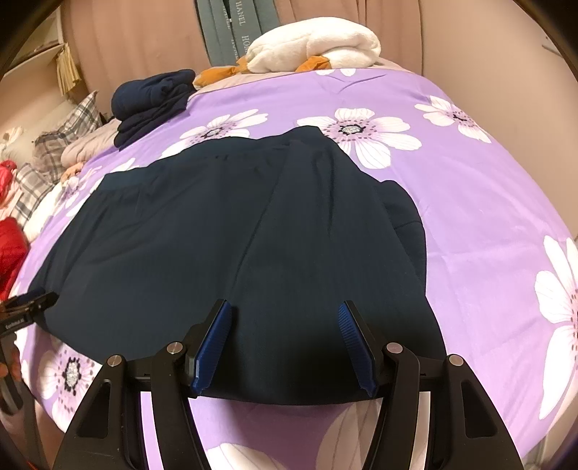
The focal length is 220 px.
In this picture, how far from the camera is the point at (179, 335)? 12.0 centimeters
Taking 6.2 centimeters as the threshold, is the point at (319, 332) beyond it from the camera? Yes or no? Yes
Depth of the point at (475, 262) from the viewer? 14.5 centimeters
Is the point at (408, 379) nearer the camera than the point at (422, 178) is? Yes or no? Yes
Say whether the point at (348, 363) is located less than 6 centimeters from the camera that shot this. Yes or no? No
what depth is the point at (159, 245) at 17.2 centimeters
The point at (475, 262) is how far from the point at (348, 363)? 14.7 centimeters
